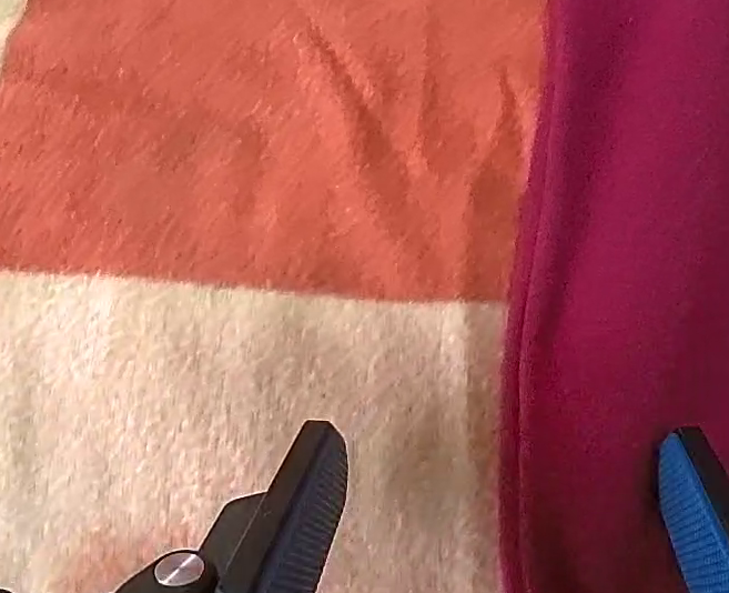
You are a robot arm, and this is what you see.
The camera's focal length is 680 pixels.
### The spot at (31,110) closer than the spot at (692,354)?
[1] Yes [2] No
2

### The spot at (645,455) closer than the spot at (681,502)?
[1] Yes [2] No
2

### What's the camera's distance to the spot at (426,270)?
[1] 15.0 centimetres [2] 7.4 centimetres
1

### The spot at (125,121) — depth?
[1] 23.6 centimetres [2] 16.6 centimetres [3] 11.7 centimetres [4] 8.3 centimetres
2

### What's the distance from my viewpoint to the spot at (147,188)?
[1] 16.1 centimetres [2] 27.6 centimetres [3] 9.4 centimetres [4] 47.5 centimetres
1

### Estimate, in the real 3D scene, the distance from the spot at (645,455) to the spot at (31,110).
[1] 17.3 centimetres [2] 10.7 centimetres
1

